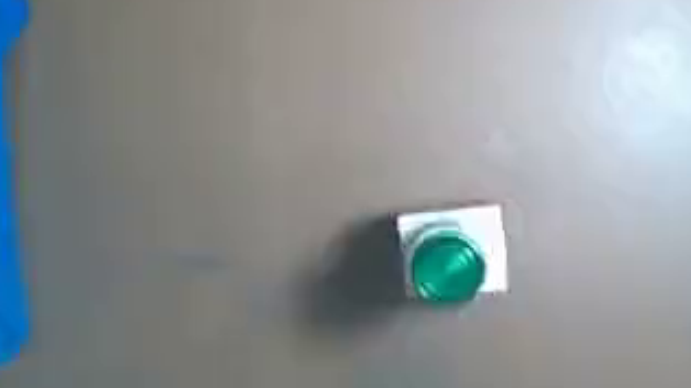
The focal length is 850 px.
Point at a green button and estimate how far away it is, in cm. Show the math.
Pixel: (446, 264)
Edge pixels: (411, 266), (485, 266)
Span in pixels = 485 - 411 = 74 px
Actual span ≈ 2.3 cm
Depth = focal length * actual span / span in pixels = 850 * 2.3 / 74 = 26.4 cm
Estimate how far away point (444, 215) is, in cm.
29.4
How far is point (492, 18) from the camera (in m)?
0.336
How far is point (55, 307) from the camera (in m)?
0.354
